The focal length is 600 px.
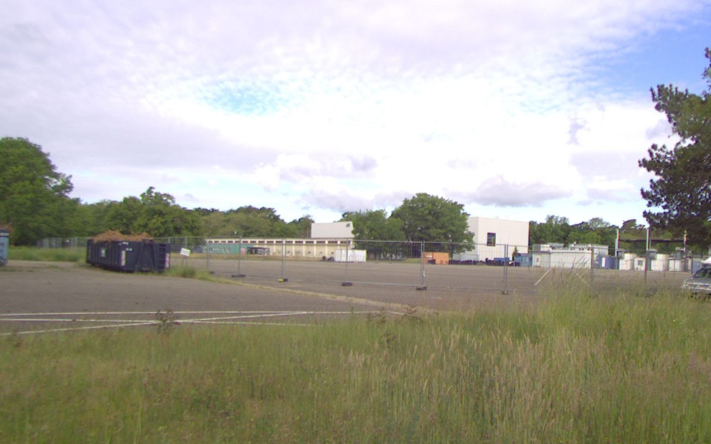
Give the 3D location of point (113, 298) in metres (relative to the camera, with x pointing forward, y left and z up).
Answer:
(14.10, 5.50, -1.71)

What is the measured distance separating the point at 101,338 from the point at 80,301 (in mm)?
7149

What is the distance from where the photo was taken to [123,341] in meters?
6.41

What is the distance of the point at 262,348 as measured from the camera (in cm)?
617

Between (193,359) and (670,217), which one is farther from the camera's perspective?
(670,217)

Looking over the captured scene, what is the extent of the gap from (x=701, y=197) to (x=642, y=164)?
321cm

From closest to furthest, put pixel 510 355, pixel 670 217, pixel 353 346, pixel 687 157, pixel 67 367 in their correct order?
1. pixel 67 367
2. pixel 510 355
3. pixel 353 346
4. pixel 687 157
5. pixel 670 217

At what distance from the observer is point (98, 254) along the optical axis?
3372cm

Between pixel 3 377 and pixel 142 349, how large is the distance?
127cm

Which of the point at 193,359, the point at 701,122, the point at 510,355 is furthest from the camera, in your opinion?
the point at 701,122

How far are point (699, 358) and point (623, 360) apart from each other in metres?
0.73

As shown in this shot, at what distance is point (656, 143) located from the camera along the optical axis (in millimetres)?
27707

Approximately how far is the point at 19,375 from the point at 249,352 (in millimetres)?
1838

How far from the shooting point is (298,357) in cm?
613

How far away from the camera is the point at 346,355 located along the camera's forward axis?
632 centimetres

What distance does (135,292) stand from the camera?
16174mm

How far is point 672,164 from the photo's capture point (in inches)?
1117

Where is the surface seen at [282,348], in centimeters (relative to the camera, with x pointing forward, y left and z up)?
(546, 66, -112)

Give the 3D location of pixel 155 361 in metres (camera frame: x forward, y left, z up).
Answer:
(5.58, 1.82, -1.25)

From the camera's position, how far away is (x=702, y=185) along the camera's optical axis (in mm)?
26522

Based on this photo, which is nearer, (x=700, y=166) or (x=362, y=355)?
(x=362, y=355)

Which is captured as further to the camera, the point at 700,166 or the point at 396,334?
the point at 700,166

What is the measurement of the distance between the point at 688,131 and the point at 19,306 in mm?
22938
